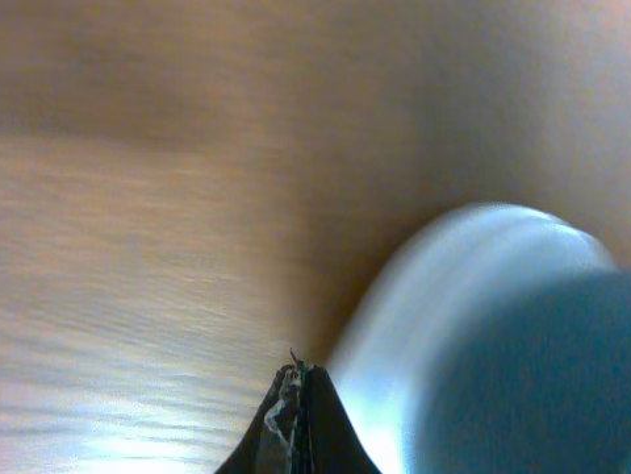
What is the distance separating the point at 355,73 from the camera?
151mm

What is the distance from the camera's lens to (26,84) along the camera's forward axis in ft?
0.341

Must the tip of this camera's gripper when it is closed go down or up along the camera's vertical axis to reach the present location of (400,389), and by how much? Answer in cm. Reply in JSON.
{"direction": "down", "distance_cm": 1.9}

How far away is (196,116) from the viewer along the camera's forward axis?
126 mm

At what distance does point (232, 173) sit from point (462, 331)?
0.092 metres

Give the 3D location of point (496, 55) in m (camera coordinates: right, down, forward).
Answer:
(0.079, -0.079, 0.186)

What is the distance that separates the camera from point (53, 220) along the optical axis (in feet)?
0.370

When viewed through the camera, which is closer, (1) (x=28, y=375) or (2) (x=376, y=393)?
(1) (x=28, y=375)

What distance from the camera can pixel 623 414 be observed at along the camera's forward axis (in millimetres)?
93

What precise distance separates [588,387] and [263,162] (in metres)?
0.109

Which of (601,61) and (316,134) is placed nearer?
(316,134)

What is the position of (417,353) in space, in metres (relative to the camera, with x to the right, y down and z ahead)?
(0.036, 0.041, 0.150)

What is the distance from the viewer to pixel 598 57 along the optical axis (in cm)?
22.6

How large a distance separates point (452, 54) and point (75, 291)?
0.162 m

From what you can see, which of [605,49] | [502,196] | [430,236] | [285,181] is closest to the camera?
[285,181]

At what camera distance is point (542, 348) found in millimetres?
119

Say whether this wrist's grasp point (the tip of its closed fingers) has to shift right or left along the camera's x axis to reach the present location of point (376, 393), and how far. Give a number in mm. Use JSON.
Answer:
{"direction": "right", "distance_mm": 24}

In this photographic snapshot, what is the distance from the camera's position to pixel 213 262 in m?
0.138

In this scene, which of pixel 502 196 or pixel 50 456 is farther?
pixel 502 196

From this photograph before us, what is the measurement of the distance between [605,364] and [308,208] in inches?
3.82

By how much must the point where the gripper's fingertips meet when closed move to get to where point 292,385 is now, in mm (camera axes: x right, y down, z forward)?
(-3, -5, -12)

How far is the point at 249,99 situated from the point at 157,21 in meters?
0.033

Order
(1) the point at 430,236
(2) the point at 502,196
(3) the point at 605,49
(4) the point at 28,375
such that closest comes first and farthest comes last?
(4) the point at 28,375 < (1) the point at 430,236 < (2) the point at 502,196 < (3) the point at 605,49

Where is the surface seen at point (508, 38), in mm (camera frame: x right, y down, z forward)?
(85, -87, 188)

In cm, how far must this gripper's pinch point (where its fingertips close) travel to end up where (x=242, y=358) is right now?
6.1

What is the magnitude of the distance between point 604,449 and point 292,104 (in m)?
0.124

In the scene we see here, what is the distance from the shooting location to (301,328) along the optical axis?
16.1 cm
